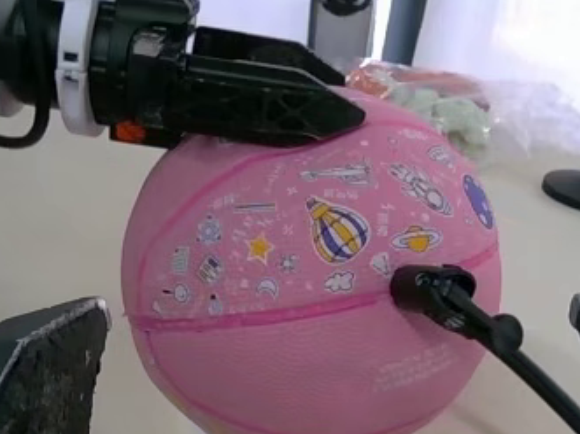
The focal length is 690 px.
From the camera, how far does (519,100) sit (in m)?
0.732

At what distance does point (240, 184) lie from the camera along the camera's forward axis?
26.4 centimetres

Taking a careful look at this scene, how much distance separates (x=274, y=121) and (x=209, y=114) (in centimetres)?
2.6

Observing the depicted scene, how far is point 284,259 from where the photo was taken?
0.832ft

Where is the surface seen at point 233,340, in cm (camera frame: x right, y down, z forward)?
(-2.1, 4.7, 25.7)

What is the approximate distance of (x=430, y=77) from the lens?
2.782 feet

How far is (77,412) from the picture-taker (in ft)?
0.286

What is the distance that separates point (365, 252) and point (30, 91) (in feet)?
0.514

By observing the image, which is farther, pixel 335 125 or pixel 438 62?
pixel 438 62

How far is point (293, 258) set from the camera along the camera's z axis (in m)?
0.253

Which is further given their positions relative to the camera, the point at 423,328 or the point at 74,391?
the point at 423,328

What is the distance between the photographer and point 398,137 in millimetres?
282

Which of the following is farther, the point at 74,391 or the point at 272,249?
the point at 272,249

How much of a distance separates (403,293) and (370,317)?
0.056ft

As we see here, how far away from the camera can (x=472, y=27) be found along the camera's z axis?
1.058 metres

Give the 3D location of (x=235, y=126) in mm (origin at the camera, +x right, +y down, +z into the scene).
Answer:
(-21, -34, 268)

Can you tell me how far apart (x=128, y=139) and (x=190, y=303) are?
8.4cm

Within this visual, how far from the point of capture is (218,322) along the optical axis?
0.844ft

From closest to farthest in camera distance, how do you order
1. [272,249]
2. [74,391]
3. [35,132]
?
[74,391] < [272,249] < [35,132]

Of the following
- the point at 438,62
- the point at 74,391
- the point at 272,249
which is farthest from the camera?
the point at 438,62

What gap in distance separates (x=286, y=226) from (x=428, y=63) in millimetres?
937

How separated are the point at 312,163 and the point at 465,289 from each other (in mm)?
75

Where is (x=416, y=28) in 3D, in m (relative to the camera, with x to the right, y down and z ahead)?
(0.208, -0.306, 1.147)
